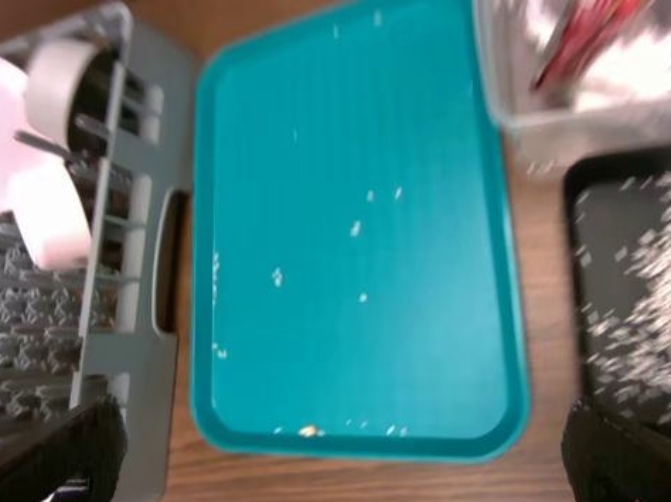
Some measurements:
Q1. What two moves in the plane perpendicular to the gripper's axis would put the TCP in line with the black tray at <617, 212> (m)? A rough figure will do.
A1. It's 0.20 meters right and 0.04 meters down in the gripper's frame.

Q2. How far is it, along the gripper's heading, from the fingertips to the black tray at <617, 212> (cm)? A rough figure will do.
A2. About 24 centimeters along the axis.

